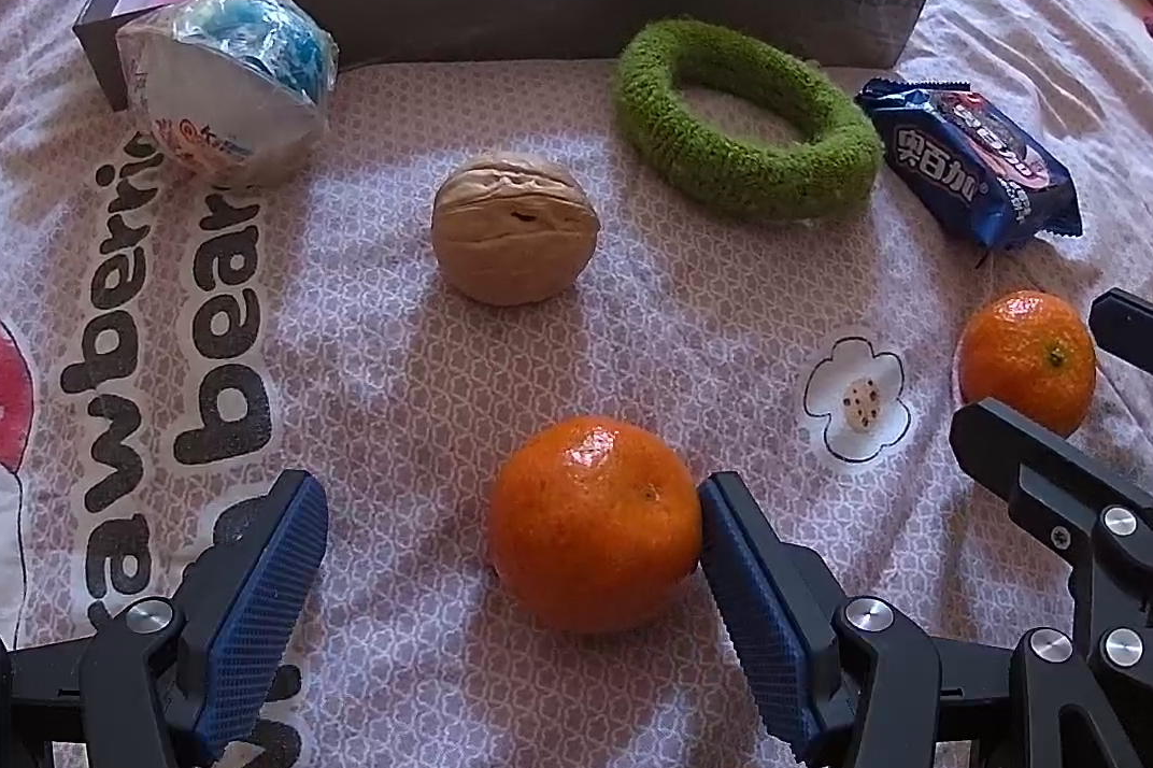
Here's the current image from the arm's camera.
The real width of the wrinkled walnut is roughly 3.5 centimetres.
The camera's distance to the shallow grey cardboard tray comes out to 19.3 centimetres.
